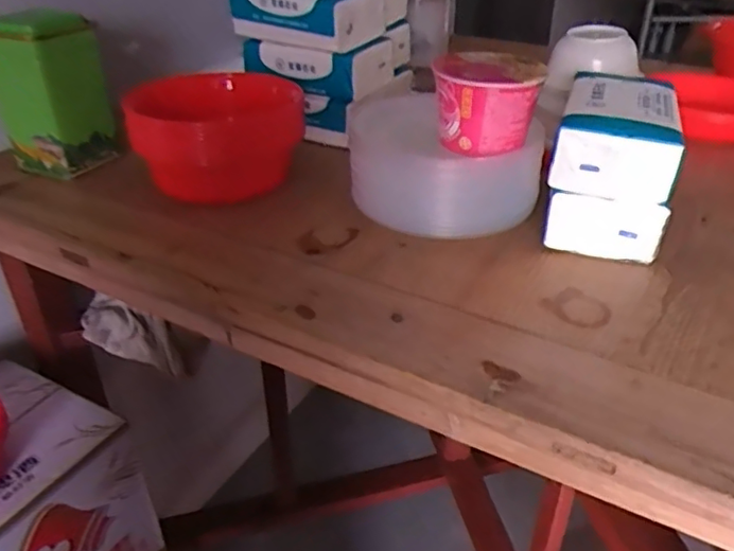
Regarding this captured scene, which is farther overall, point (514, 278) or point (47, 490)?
point (47, 490)

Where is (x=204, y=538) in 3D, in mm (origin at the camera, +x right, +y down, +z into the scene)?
(-275, 445, 1062)

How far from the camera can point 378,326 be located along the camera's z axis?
0.456 metres

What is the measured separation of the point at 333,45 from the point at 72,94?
0.288 metres

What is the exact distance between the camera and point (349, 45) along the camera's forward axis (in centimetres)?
69.4

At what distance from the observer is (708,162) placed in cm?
71.5

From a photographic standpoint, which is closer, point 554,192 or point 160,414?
point 554,192

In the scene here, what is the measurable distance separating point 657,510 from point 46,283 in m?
0.722

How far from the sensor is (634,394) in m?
0.391

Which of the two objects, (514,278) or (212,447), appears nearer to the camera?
(514,278)

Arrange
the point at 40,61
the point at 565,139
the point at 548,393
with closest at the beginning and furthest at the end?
the point at 548,393, the point at 565,139, the point at 40,61

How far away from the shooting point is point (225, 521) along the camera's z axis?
42.35 inches

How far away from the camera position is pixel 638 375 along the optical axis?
16.05 inches

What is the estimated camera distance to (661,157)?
0.472 metres

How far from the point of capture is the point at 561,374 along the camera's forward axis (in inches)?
16.06

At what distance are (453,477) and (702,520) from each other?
2.682ft

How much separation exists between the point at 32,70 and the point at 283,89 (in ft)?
0.811

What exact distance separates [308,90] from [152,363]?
1.281 ft

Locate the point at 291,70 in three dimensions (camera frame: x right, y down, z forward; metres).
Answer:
(-0.090, -0.244, 0.747)

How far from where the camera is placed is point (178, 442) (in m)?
1.301

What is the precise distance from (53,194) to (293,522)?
0.714 metres

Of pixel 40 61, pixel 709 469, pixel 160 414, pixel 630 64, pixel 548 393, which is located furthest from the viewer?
pixel 160 414

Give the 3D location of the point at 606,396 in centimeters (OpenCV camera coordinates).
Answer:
(14.8, 7.5, 39.0)
